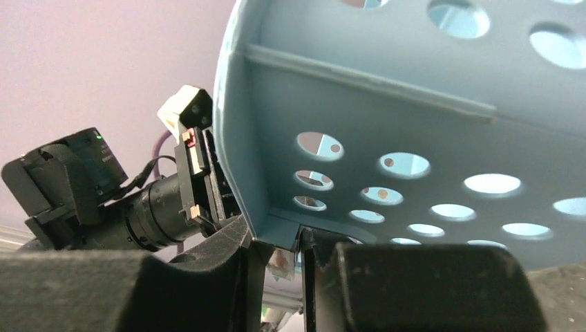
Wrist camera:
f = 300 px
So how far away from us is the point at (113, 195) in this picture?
248 mm
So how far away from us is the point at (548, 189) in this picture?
71 mm
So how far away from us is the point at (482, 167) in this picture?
69 mm
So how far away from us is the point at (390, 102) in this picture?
61 mm
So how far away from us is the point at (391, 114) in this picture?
63 mm
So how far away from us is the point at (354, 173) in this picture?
82 mm
